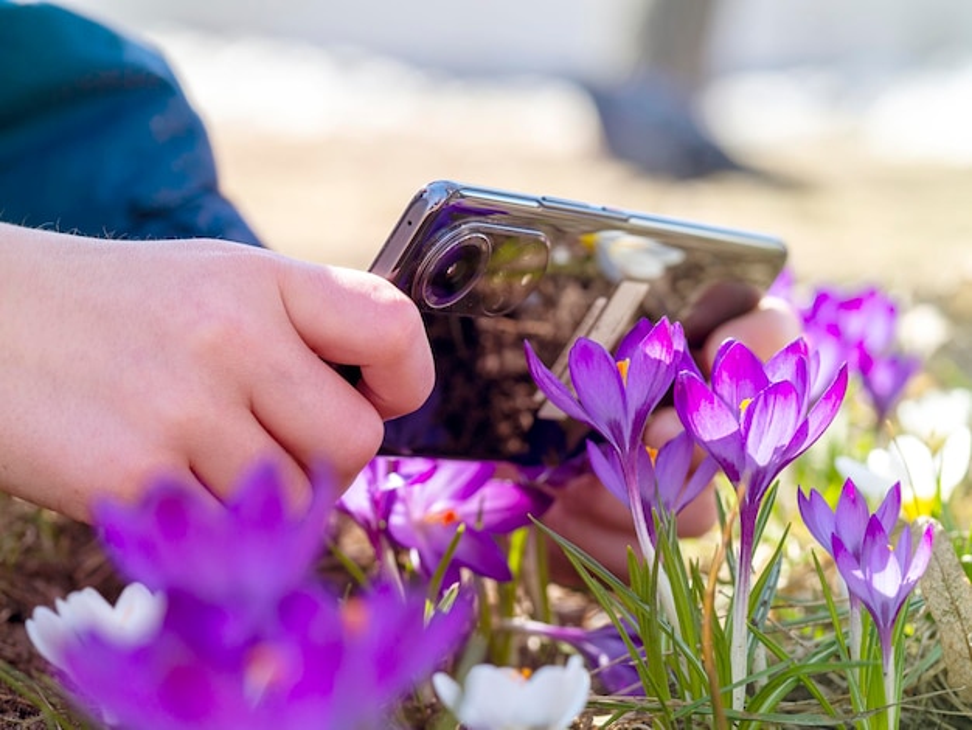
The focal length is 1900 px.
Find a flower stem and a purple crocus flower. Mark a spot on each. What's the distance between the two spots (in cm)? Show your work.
Flower stem: at (741, 609), depth ≈ 47.3 cm
Purple crocus flower: at (753, 441), depth ≈ 45.7 cm
Gap in the image plane ≈ 4.2 cm
Depth gap = 47.3 − 45.7 = 1.6 cm
Distance = √(gap in the image plane² + depth gap²) = √(4.2² + 1.6²) = 4.5 cm
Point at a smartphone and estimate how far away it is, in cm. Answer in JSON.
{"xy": [544, 305], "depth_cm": 59.5}
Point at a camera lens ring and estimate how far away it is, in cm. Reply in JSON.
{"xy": [452, 269], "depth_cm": 53.3}
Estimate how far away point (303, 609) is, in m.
0.38
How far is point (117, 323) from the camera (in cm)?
46.7
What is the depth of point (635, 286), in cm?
60.3
